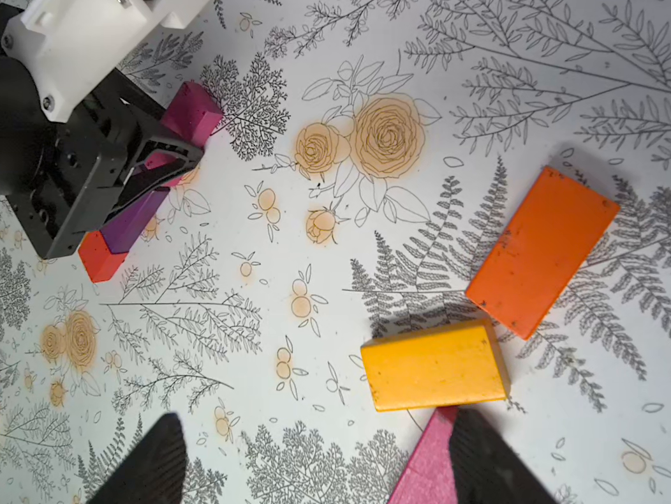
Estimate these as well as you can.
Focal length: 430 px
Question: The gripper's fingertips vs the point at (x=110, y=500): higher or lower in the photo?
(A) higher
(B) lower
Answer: (A)

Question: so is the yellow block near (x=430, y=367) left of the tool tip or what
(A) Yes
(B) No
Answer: (B)

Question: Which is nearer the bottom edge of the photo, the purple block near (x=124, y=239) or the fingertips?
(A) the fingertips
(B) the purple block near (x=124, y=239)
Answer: (A)

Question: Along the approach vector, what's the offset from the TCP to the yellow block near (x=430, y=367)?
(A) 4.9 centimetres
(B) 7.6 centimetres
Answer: (B)

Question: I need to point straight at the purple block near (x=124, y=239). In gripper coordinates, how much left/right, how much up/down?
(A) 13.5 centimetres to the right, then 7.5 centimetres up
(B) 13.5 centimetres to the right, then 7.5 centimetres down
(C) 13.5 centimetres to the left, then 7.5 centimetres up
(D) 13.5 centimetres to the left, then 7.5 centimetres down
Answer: (D)

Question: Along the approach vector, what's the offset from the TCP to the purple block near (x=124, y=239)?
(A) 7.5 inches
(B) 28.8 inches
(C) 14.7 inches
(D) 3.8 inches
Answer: (A)

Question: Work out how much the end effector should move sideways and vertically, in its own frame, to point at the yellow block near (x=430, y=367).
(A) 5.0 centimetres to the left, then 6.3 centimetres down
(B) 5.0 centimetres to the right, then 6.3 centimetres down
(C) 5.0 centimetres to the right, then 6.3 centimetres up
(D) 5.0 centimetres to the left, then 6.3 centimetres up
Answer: (B)

